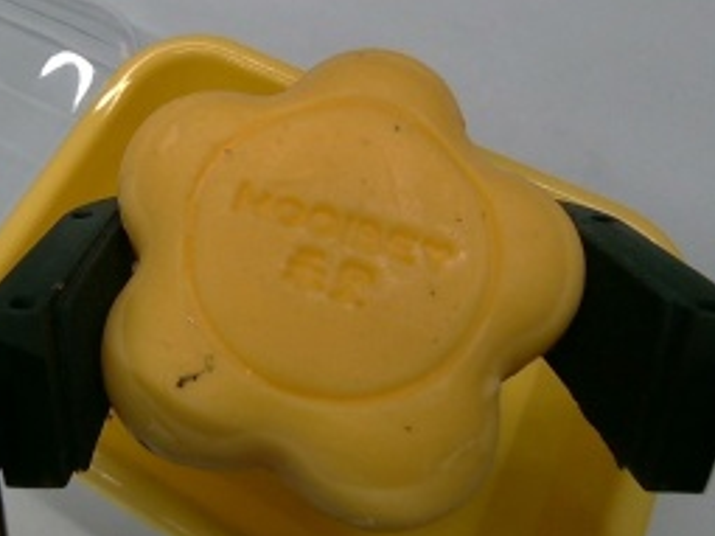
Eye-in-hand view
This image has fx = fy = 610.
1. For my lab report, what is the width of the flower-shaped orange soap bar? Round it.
Close to 0.05 m.
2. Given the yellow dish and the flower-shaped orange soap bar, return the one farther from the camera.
That would be the yellow dish.
